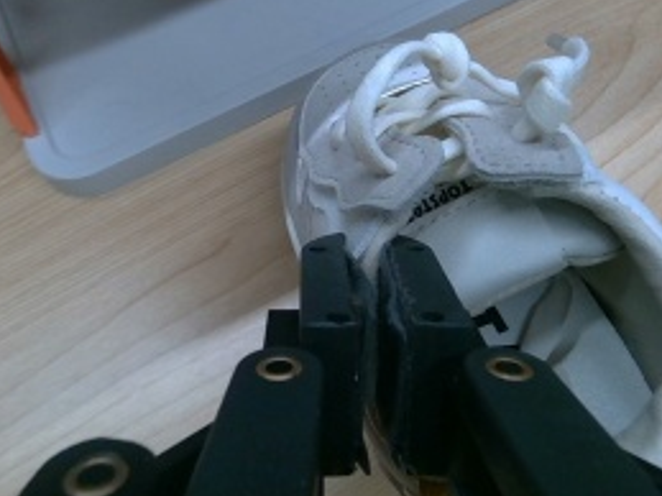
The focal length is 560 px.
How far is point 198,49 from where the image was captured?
0.749 ft

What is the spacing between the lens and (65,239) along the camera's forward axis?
20.1 cm

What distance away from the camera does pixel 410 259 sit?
0.098 metres

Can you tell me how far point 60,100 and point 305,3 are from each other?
11.0 cm

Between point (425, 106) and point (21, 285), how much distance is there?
0.508 ft

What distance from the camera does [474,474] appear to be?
7.4 centimetres

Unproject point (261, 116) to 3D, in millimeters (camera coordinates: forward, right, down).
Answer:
(219, -28, -52)

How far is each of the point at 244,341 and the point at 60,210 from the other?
91 mm

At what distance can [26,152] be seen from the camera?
8.11 inches

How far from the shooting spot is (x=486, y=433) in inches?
2.60

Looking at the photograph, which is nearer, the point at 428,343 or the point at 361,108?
the point at 428,343

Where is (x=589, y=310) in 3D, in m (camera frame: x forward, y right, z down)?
(0.147, 0.067, 0.016)

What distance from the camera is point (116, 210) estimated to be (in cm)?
20.5

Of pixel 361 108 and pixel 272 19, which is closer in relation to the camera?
pixel 361 108

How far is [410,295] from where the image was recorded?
3.40 inches

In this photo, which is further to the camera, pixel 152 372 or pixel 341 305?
pixel 152 372

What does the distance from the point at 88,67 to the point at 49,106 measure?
0.023 m
